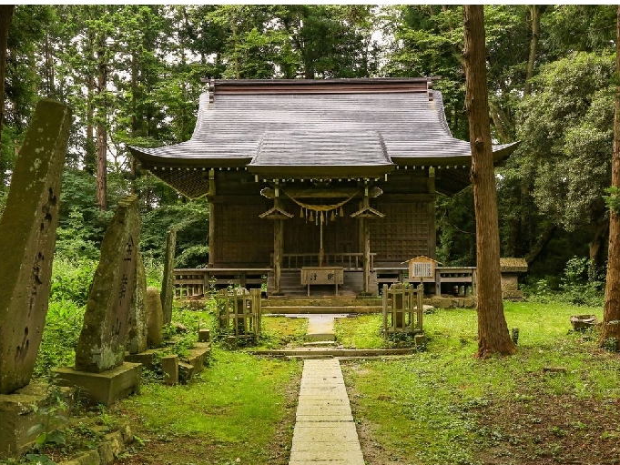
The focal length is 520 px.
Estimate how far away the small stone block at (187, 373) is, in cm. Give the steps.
Endpoints: (183, 361), (183, 383)
Real size ~ 31.1 cm
Size in the image = 383 - 361 = 22 px
Distance from the camera = focal length * real size / size in the image = 520 * 31.1 / 22 = 735.1 cm
